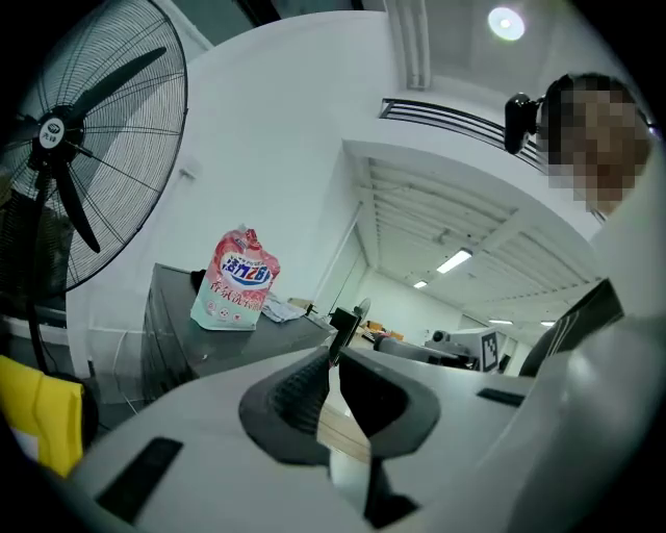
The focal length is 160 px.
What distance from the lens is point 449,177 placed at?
46.10 inches

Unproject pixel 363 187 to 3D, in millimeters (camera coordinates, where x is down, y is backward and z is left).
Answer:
(-1141, -2046, -448)

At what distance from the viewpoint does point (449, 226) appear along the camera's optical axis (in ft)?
6.80

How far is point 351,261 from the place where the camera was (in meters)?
3.77

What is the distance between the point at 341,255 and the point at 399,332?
11.738 feet

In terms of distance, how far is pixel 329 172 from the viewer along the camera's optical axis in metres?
1.42

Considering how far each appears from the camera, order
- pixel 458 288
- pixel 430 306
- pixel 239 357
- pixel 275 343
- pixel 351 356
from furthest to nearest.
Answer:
pixel 430 306, pixel 458 288, pixel 275 343, pixel 239 357, pixel 351 356

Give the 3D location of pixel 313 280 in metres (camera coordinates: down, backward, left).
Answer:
(0.158, -2.110, 0.244)

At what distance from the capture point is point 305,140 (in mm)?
993

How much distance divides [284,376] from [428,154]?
1.71 m

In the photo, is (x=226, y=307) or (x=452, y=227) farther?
(x=452, y=227)

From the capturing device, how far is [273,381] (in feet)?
0.20

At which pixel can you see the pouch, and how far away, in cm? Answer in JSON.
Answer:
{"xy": [237, 280], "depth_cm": 34.8}

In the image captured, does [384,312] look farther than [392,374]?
Yes

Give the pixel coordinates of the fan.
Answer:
(73, 136)

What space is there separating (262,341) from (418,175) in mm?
2200

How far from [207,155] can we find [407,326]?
5780 millimetres

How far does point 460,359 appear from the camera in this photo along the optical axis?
6.03 inches

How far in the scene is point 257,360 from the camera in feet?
0.97
